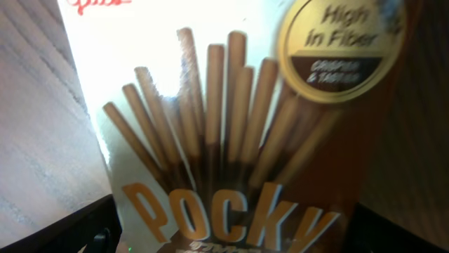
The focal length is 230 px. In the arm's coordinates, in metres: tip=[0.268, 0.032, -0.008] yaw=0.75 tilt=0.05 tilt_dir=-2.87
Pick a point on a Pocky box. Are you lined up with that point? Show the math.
Pocky box: pixel (228, 83)
Going straight down, the gripper lands at: (224, 207)
Error right in the image: about 0.002 m
Error up in the image: about 0.057 m
Image right, in the arm's axes = (cos(yaw), sin(yaw)) = (cos(0.75), sin(0.75)) = (0.732, 0.682)
Image up, in the arm's axes = (-sin(yaw), cos(yaw)) = (-0.682, 0.732)
Move = error right * image right + error up * image up = 0.002 * (0.732, 0.682) + 0.057 * (-0.682, 0.732) = (-0.037, 0.043) m
New position = tip + move = (0.268, 0.032) + (-0.037, 0.043) = (0.231, 0.075) m
Distance to move = sqrt((-0.037)^2 + 0.043^2) = 0.057 m
Lined up (within 0.02 m)? 0.057 >= 0.02, so no
